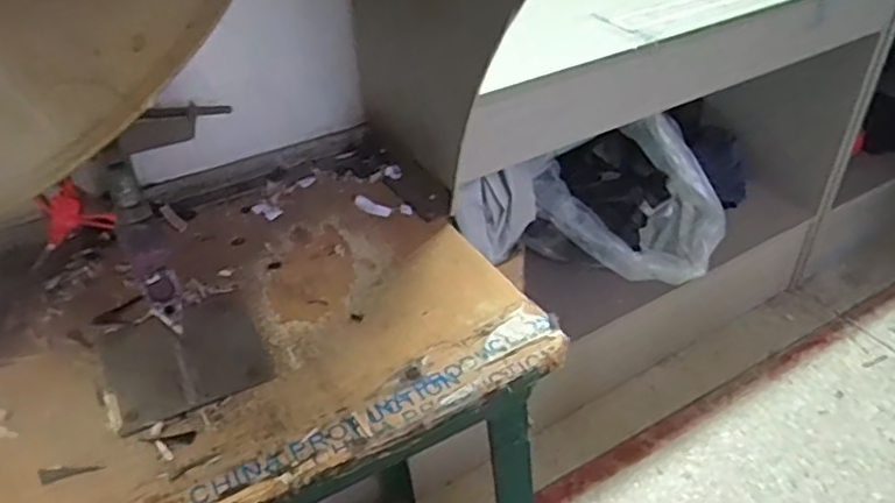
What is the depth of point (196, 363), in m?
0.489
